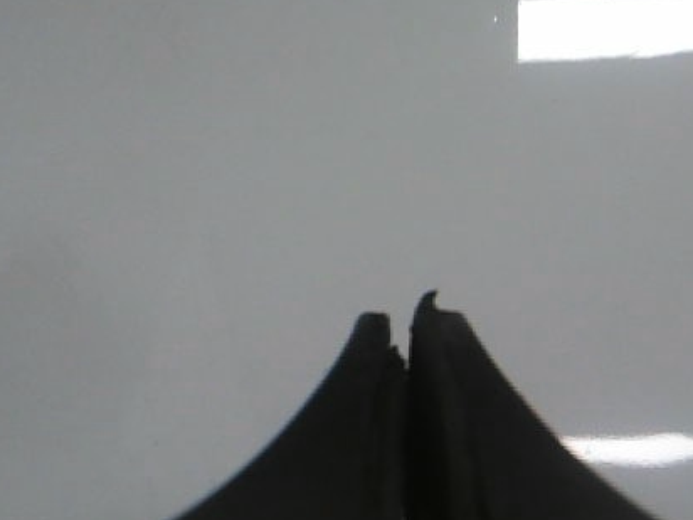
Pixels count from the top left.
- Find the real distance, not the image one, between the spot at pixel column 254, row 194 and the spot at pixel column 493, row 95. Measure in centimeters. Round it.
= 15
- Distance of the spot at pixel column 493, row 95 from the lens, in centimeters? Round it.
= 48
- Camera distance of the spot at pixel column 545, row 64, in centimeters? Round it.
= 48
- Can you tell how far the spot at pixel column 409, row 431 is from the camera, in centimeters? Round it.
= 11
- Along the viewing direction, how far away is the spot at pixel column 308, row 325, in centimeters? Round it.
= 46
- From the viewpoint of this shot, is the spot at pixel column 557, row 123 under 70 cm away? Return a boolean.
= true
